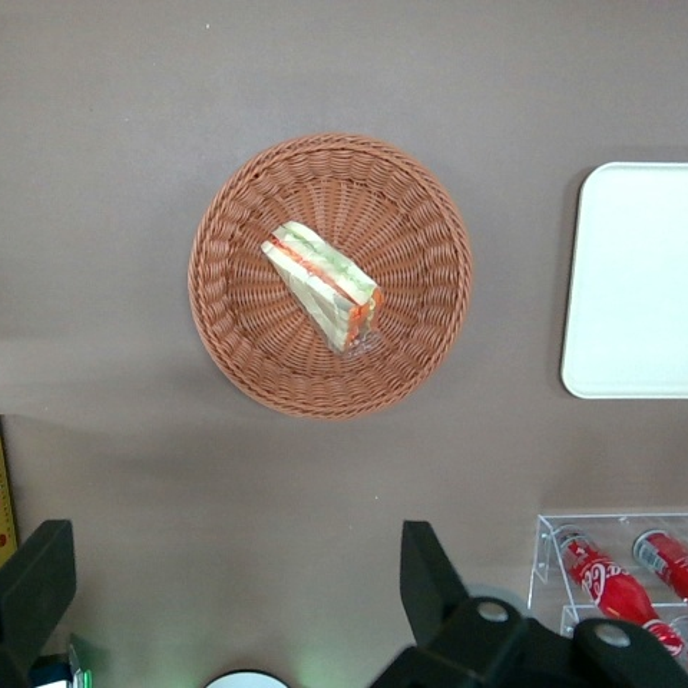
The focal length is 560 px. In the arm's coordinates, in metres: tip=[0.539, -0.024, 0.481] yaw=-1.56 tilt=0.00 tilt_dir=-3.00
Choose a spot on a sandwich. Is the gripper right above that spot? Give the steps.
Sandwich: pixel (323, 283)
Going straight down, the gripper lands at: (269, 328)
Error right in the picture ≈ 0.053 m
Error up in the picture ≈ 0.053 m
Picture right, in the arm's axes = (cos(yaw), sin(yaw)) = (cos(-1.56), sin(-1.56)) = (0.011, -1.000)
Picture up, in the arm's axes = (-sin(yaw), cos(yaw)) = (1.000, 0.011)
Move = error right · picture right + error up · picture up = 0.053 · (0.011, -1.000) + 0.053 · (1.000, 0.011) = (0.054, -0.052) m
Target = tip + move = (0.539, -0.024) + (0.054, -0.052) = (0.593, -0.076) m
Length of the move = √(0.054² + (-0.052)²) = 0.075 m
Lined up (within 0.02 m)? 0.075 ≥ 0.02, so no
